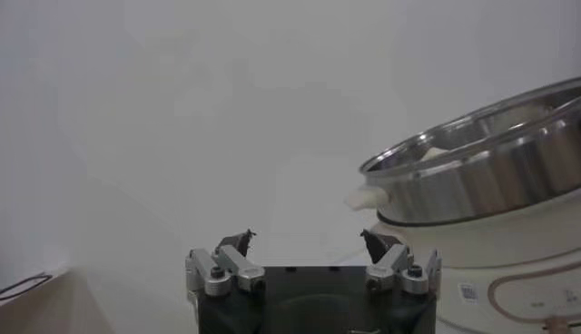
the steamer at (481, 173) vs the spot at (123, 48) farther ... The spot at (123, 48).
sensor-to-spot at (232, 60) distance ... 0.694m.
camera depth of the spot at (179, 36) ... 0.686m.
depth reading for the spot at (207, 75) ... 0.695m.
